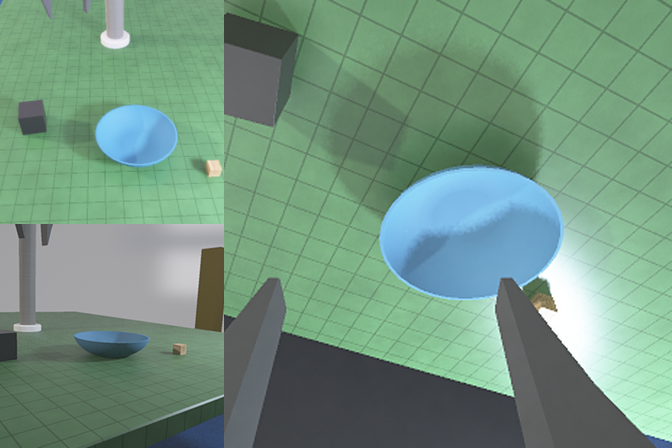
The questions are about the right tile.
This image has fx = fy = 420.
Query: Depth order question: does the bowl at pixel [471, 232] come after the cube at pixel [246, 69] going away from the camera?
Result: yes
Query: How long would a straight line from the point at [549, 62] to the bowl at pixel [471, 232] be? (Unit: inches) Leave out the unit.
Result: 7.2
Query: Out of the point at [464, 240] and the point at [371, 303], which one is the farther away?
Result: point at [371, 303]
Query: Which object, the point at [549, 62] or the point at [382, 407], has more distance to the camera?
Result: point at [382, 407]
